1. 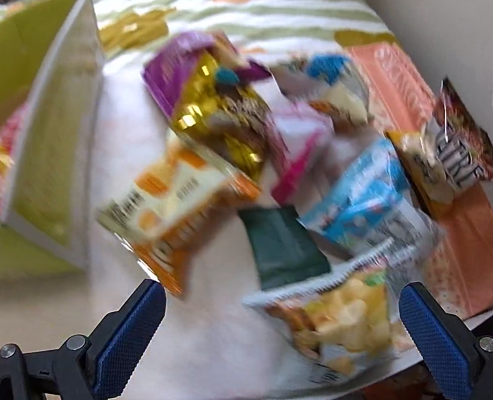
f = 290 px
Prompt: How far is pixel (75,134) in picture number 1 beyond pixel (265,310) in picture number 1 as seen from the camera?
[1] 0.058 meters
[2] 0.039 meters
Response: 1

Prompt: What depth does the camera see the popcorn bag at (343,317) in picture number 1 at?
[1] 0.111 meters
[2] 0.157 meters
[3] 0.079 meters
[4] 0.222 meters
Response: 2

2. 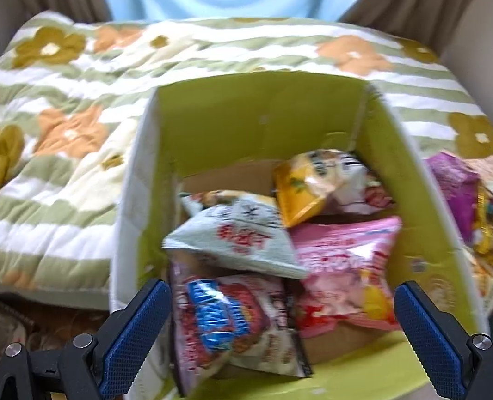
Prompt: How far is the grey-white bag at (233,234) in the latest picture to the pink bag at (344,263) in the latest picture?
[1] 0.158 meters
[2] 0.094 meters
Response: 2

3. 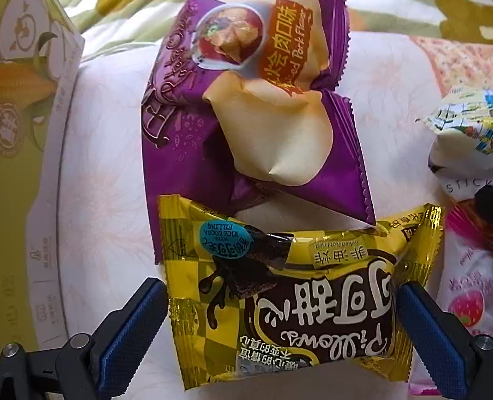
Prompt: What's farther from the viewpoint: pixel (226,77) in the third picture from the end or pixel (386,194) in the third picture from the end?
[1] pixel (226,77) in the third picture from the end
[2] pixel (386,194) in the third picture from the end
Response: 1

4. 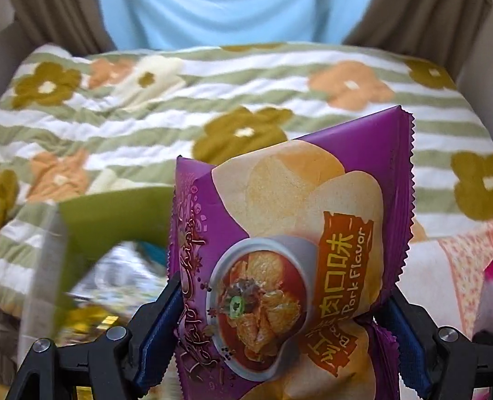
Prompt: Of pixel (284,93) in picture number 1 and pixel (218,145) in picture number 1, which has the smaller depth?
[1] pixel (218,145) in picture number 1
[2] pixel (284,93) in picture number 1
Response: 1

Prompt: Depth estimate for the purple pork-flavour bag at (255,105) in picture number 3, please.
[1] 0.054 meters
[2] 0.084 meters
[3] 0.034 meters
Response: 2

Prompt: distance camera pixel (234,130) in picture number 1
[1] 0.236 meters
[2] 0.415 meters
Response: 1

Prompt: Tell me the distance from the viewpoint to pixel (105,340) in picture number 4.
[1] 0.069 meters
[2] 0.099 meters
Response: 1

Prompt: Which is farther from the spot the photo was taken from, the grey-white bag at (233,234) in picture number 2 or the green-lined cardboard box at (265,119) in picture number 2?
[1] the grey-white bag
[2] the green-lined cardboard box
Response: 2

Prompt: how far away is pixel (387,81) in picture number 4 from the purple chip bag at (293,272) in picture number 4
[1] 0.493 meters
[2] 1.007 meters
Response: 2

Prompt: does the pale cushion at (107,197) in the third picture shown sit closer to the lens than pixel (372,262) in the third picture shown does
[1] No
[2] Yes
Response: 1

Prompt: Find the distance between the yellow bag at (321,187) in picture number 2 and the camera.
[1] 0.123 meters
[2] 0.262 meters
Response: 2

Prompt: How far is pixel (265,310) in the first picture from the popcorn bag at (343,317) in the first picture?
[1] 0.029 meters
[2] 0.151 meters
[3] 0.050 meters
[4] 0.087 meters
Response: 3

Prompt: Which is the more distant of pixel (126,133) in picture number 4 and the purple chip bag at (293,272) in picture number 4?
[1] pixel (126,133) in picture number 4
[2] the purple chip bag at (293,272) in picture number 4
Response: 1

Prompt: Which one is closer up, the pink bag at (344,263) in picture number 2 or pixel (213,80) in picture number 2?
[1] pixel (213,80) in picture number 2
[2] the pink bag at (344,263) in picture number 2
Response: 2

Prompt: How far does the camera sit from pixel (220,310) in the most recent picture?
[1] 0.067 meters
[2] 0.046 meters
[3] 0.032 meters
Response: 1

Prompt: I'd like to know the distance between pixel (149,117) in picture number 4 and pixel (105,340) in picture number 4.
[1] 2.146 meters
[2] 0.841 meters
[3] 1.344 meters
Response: 2

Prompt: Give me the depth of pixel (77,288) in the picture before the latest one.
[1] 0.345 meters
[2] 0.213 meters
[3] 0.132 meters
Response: 3

